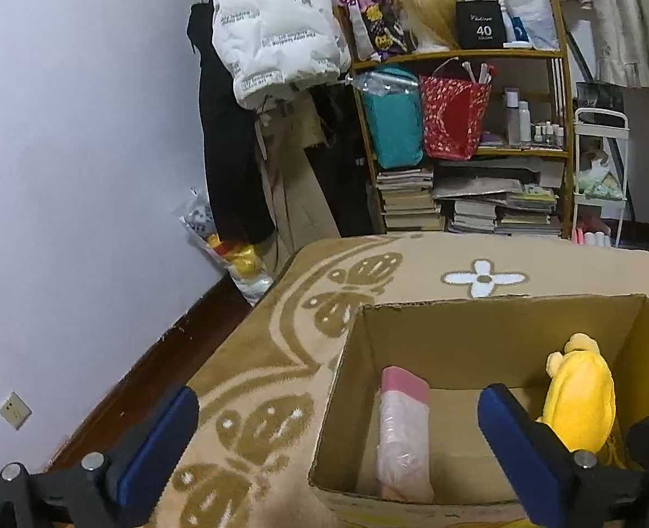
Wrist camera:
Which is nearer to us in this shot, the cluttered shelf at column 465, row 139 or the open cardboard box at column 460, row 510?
open cardboard box
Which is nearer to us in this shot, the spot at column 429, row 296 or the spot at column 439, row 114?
spot at column 429, row 296
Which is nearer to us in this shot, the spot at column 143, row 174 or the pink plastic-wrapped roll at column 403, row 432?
pink plastic-wrapped roll at column 403, row 432
